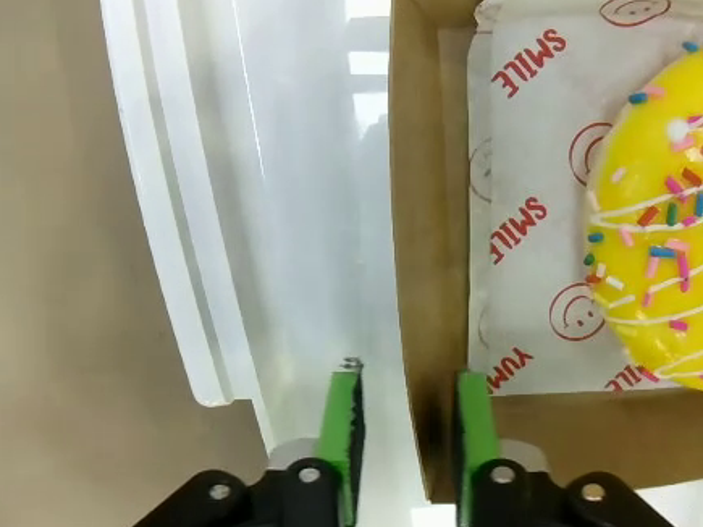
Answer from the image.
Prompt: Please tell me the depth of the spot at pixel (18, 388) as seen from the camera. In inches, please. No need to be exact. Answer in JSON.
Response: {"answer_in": 8}

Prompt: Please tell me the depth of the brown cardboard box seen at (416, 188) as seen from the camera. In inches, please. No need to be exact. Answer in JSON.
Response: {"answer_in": 5}

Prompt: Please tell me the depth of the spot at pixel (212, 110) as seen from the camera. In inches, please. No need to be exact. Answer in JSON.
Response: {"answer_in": 5}

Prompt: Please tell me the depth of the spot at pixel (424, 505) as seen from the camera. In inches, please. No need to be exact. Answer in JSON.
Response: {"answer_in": 7}

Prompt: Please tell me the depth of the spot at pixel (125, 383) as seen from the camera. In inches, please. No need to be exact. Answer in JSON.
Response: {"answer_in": 8}

